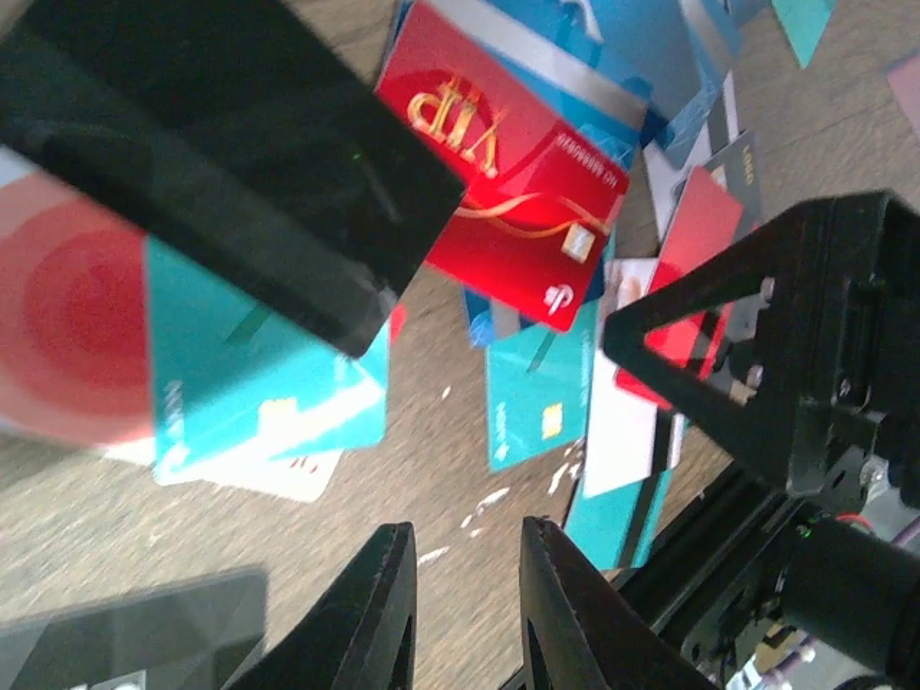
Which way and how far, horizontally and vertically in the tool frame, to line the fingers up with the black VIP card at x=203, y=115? left: 5 cm, up: 7 cm
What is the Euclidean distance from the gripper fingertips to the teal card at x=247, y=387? 6 cm
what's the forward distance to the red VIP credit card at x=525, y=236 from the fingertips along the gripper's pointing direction 9 cm
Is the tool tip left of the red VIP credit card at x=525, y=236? yes
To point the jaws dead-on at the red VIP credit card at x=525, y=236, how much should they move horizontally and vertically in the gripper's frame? right: 2 cm, up: 3 cm
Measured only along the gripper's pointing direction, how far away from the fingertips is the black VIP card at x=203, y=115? 5 cm
